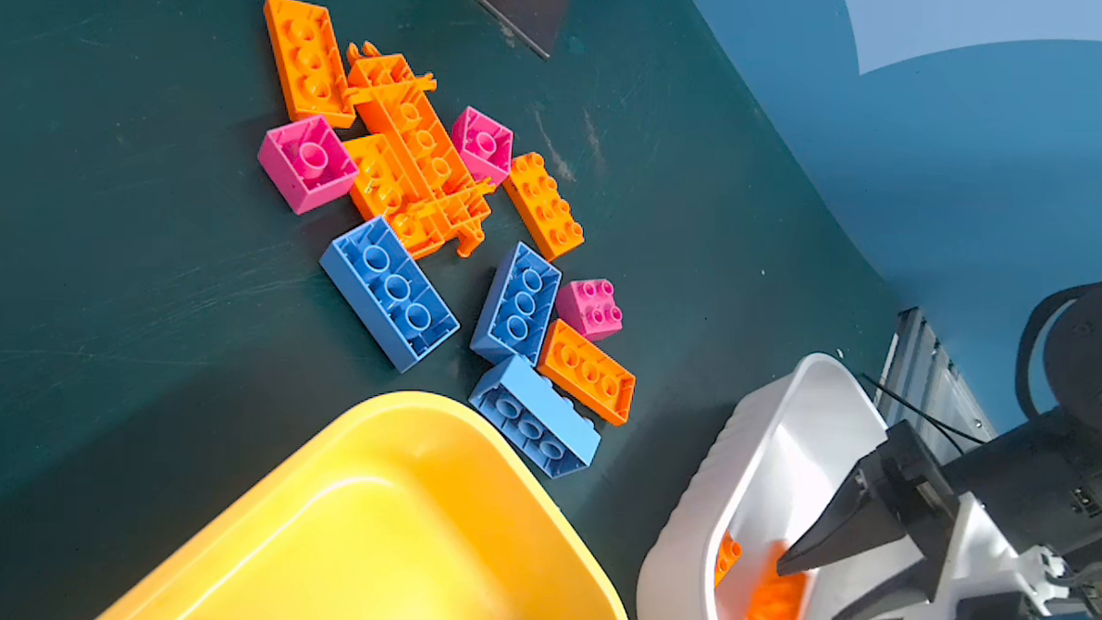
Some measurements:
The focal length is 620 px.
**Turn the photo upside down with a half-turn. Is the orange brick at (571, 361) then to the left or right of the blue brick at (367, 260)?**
left

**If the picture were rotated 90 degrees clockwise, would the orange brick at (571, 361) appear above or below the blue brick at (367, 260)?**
below

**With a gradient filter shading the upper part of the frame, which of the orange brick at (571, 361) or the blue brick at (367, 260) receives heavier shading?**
the blue brick

